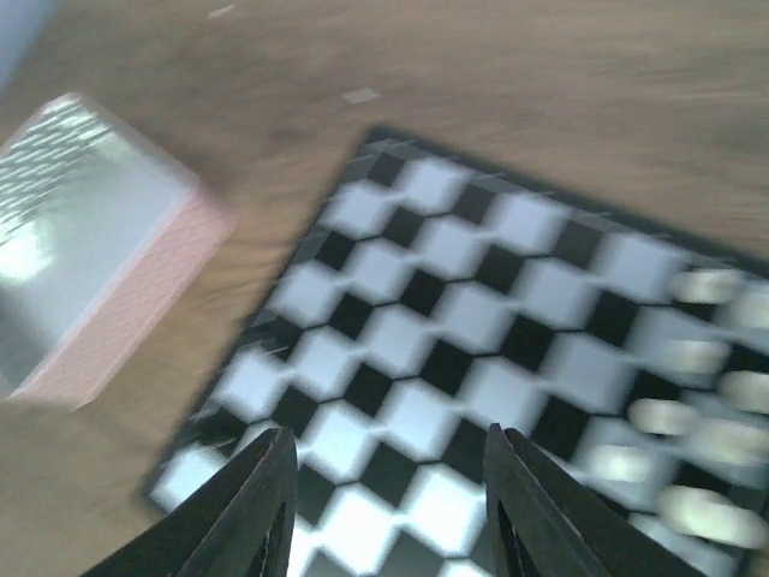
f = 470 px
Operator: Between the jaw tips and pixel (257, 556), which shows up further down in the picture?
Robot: Pixel (257, 556) is further down in the picture.
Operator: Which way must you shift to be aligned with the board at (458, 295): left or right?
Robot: Should be right.
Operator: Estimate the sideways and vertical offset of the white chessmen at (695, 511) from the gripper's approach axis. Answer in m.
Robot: Move 0.138m to the right and 0.107m down.
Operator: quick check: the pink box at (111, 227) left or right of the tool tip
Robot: From what I can see, left.
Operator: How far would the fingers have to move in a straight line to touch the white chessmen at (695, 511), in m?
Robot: About 0.190m from the white chessmen at (695, 511).
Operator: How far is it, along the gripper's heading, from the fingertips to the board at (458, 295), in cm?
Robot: Still 16.8cm.
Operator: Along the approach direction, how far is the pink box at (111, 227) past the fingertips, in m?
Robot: The pink box at (111, 227) is 0.276m ahead.
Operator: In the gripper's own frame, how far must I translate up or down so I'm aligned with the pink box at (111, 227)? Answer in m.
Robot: Go 0.040m down.
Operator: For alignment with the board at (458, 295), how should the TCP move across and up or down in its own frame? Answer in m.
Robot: You'd move 0.039m to the right and 0.045m down.
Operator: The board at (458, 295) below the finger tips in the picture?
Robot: No.
